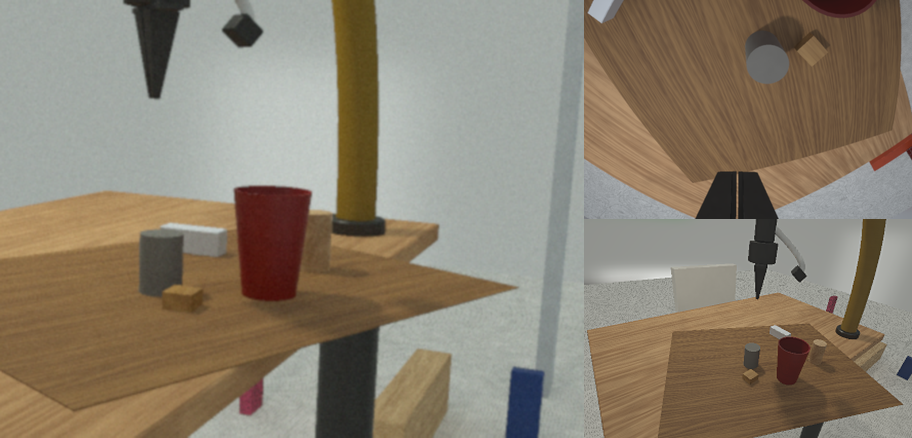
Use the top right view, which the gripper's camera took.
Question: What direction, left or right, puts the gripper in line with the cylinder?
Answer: Looks like right.

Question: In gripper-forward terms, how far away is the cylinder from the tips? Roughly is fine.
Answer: Something like 133 mm.

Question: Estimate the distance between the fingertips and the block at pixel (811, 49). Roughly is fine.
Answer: Distance is 199 mm.

